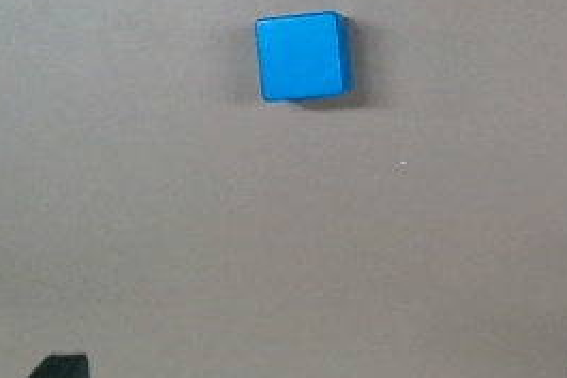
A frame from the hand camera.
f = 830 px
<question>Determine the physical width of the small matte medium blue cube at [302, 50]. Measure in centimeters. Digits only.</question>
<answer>5.3</answer>
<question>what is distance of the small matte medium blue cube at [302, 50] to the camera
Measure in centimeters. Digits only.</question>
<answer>49.1</answer>
